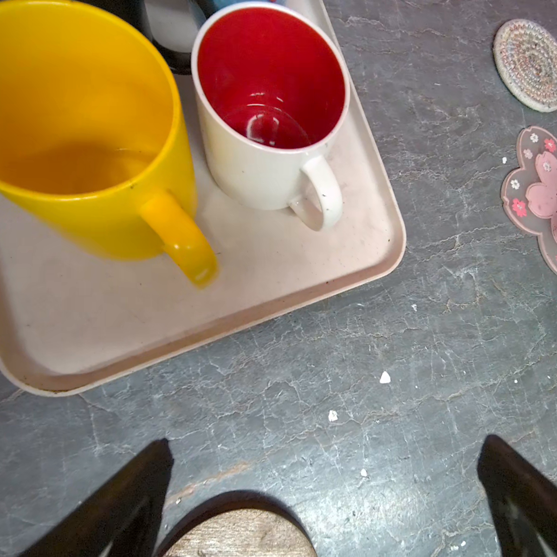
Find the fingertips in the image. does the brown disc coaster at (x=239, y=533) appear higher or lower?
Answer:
lower
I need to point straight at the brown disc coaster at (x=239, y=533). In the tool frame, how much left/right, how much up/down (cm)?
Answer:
left: 5.1 cm, down: 12.8 cm
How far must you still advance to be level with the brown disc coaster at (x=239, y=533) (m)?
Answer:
about 0.044 m
